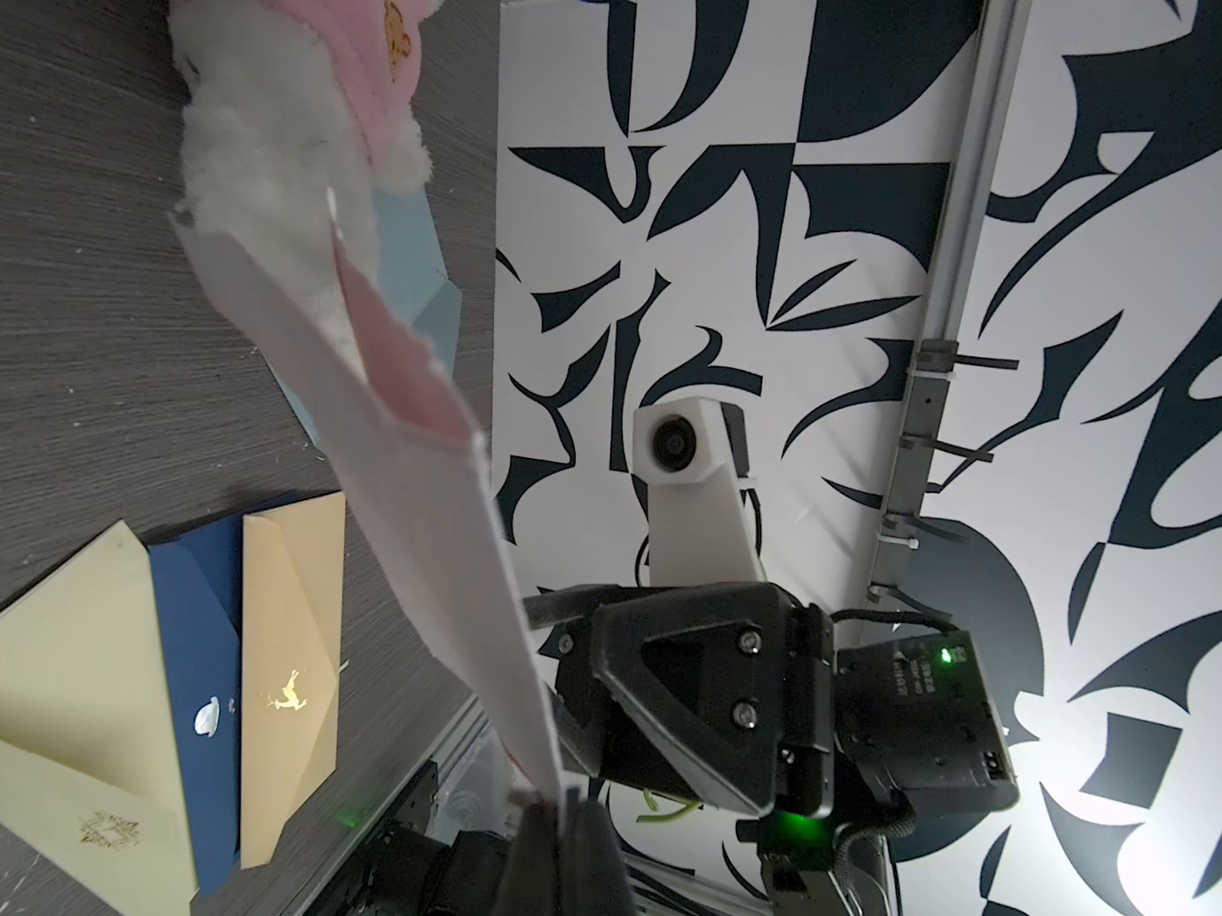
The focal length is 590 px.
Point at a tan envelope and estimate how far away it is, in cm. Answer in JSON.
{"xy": [295, 746], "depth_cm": 38.5}
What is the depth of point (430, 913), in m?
0.502
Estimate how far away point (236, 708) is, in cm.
36.7
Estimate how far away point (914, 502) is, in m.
0.586
